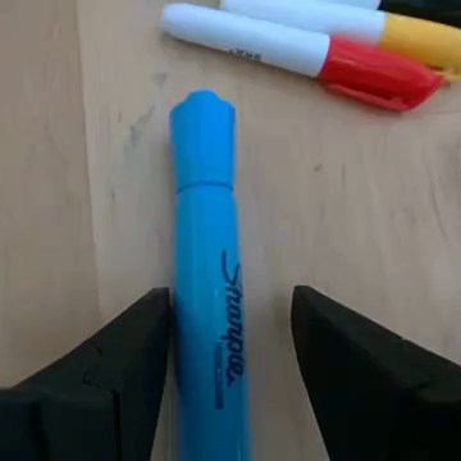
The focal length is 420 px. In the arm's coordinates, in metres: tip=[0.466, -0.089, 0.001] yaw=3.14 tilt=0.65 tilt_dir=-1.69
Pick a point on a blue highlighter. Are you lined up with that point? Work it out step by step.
Blue highlighter: at (208, 243)
Going straight down, the gripper lands at: (227, 303)
Gap right in the picture ≈ -0.008 m
Gap up in the picture ≈ 0.011 m
Picture right, in the arm's axes = (cos(yaw), sin(yaw)) = (cos(3.14), sin(3.14)) = (-1.000, 0.002)
Picture up, in the arm's axes = (-sin(yaw), cos(yaw)) = (-0.002, -1.000)
Move = gap right · picture right + gap up · picture up = -0.008 · (-1.000, 0.002) + 0.011 · (-0.002, -1.000) = (0.008, -0.011) m
Goal = tip + move = (0.466, -0.089) + (0.008, -0.011) = (0.474, -0.100) m
Length of the move = √(0.008² + (-0.011)²) = 0.014 m
Lined up (within 0.02 m)? 0.014 < 0.02, so yes
